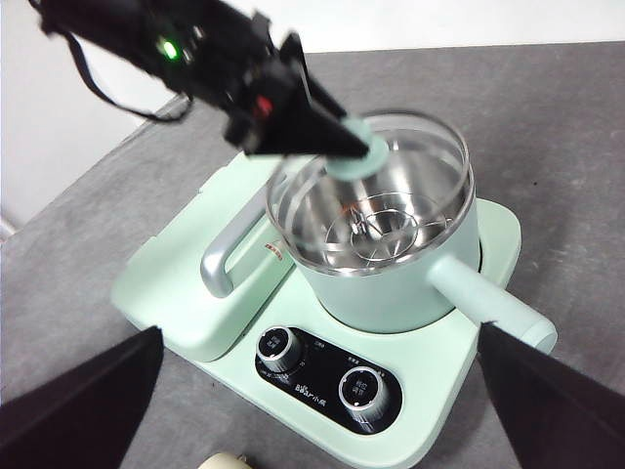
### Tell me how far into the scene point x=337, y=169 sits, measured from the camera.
32.2 cm

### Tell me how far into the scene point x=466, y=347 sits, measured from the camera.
32.7 cm

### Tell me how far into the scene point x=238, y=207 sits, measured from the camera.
47.8 cm

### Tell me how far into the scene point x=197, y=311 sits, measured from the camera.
39.3 cm

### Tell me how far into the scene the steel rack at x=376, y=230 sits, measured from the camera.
35.1 cm

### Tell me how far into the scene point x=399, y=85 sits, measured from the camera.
70.9 cm

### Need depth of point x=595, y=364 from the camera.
34.0 cm

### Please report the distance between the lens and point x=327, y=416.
32.2 cm

